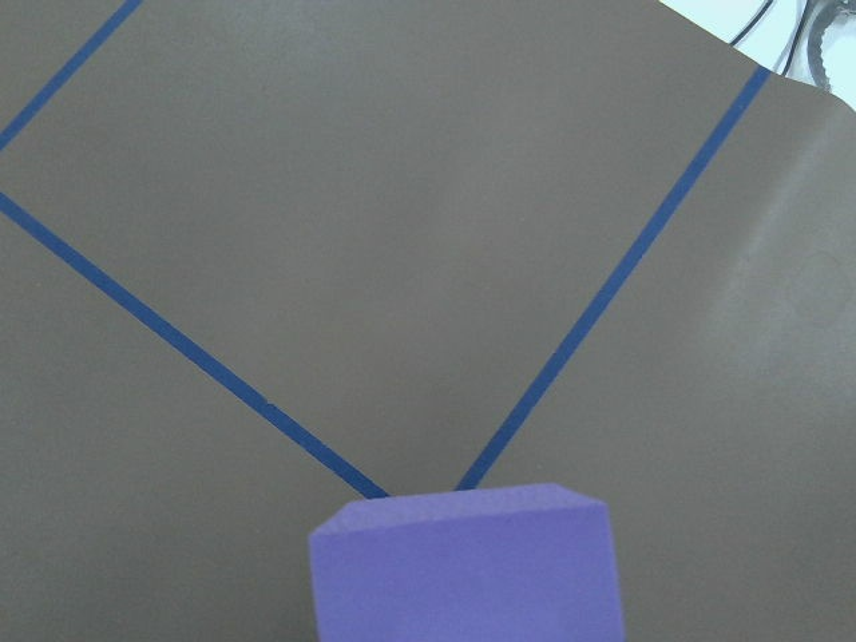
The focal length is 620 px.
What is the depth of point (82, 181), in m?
0.426
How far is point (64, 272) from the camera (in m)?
0.414
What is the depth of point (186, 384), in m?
0.399
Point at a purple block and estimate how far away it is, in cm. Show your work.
Position in the image: (500, 565)
Endpoints: (312, 563), (614, 563)
Size in pixels = 614 - 312 = 302 px
True size ≈ 6.3 cm
Depth = focal length × true size / size in pixels = 620 × 6.3 / 302 = 12.9 cm
